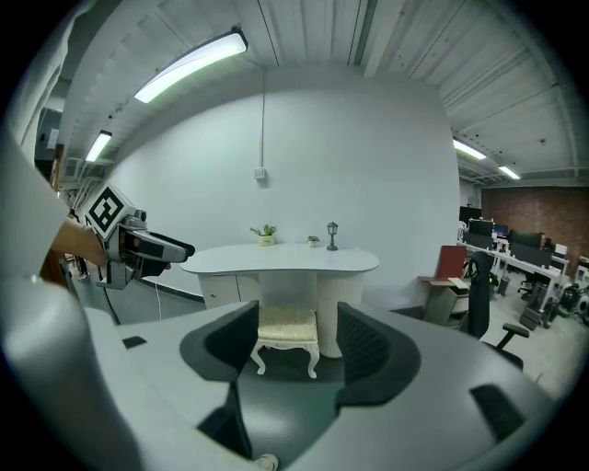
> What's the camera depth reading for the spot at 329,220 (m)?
1.131 m
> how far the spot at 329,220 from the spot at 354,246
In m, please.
0.311 m
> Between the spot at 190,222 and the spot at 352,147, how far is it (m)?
1.731 m
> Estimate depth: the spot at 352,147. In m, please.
1.016 m
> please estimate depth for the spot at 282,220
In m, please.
1.172 m
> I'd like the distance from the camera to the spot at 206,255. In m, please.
0.862 m
